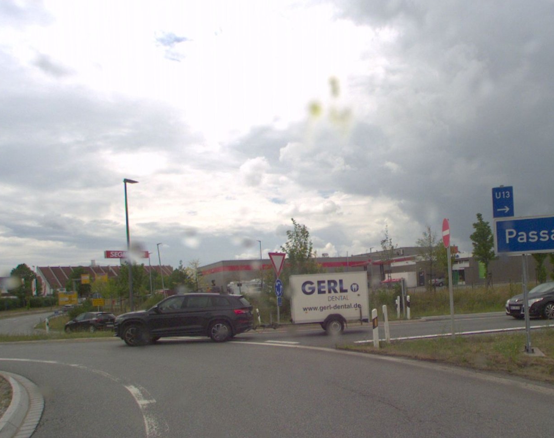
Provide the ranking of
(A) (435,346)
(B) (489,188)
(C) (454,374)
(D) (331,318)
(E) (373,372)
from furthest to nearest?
(D) (331,318) > (A) (435,346) > (B) (489,188) > (E) (373,372) > (C) (454,374)

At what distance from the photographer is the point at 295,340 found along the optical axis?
13.2 metres

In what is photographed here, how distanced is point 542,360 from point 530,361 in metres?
0.34

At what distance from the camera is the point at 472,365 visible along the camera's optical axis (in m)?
7.45

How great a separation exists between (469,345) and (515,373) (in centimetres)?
283

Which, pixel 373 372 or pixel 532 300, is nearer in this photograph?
pixel 373 372

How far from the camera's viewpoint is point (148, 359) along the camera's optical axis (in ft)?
35.7

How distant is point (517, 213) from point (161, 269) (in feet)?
162

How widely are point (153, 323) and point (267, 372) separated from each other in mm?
7573

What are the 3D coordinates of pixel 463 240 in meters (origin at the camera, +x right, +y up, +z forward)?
(3.99, -0.45, 9.06)

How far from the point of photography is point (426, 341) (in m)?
10.4

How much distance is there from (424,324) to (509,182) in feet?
26.8

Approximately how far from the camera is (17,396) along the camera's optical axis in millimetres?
6461

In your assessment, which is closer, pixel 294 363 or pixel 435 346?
pixel 294 363

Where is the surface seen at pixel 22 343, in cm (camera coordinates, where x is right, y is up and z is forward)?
(-1123, -559, 2046)

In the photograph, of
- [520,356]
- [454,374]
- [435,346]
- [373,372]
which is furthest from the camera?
[435,346]

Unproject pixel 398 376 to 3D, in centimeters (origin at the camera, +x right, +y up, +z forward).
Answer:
(203, -256, 687)

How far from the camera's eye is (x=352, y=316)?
573 inches

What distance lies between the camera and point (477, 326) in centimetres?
1340

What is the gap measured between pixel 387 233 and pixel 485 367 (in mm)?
34147

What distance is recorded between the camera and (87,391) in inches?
280

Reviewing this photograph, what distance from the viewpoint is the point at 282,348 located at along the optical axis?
1149cm

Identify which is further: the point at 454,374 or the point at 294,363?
the point at 294,363
